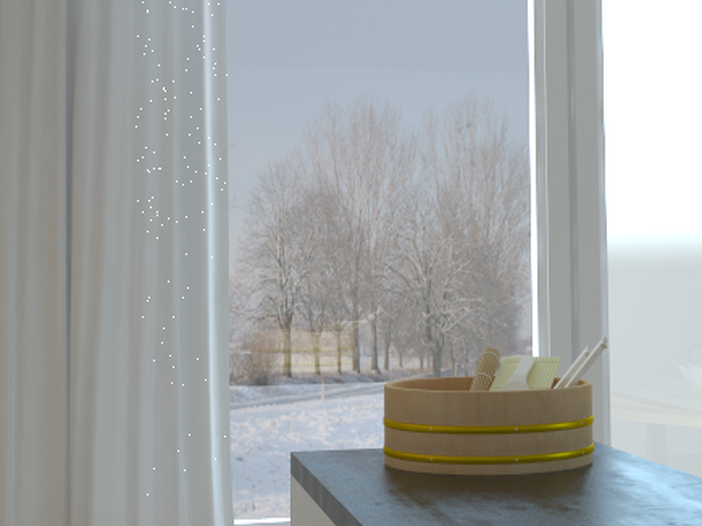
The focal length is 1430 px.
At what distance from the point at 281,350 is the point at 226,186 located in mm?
477

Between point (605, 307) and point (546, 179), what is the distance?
402mm

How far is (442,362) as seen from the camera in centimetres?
398

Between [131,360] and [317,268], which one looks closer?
[131,360]

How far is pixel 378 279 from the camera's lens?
156 inches

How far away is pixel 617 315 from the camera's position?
4.06m

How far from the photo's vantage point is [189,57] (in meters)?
3.76

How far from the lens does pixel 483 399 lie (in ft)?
7.92

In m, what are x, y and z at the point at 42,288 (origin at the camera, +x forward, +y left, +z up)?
(3.66, 0.76, -0.06)

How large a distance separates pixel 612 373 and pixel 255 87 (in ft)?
4.23

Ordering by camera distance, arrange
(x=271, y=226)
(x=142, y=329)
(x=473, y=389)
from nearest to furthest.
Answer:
(x=473, y=389) < (x=142, y=329) < (x=271, y=226)

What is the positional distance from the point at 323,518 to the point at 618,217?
1985mm

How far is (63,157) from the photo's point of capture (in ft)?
12.0

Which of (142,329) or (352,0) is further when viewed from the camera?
(352,0)

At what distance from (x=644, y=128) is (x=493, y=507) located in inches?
88.0

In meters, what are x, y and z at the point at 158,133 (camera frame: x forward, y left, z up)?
(3.69, 0.49, 0.33)

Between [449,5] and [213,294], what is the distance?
1.05 metres

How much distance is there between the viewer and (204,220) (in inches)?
146

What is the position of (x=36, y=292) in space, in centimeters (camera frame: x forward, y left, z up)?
(366, 78, -7)

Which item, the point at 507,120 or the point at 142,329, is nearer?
the point at 142,329

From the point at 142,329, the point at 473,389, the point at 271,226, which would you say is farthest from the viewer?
the point at 271,226

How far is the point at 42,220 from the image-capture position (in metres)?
3.66

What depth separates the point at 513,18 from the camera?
4.03 meters
